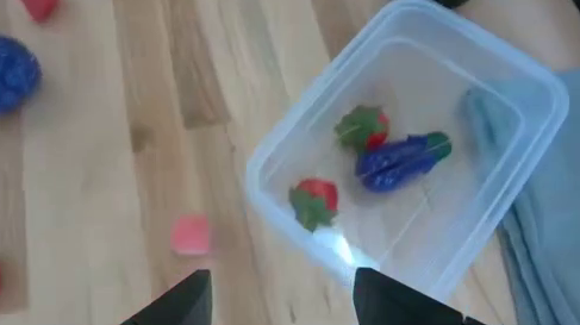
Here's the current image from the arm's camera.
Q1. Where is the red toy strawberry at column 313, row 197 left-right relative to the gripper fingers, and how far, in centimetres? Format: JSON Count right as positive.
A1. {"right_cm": 3.4}

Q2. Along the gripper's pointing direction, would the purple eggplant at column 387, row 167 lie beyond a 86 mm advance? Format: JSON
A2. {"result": true}

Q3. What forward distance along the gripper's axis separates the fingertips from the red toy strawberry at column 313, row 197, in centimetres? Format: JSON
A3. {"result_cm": 16.6}

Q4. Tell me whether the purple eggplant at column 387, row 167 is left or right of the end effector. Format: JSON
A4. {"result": "right"}

